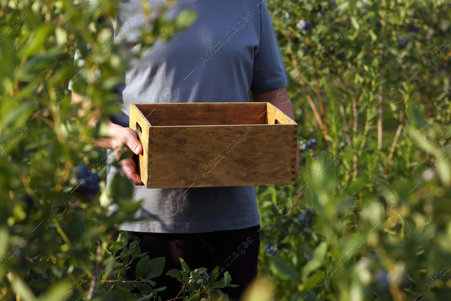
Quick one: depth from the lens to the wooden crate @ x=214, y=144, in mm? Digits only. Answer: 1435
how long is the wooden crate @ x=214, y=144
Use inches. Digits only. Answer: 14
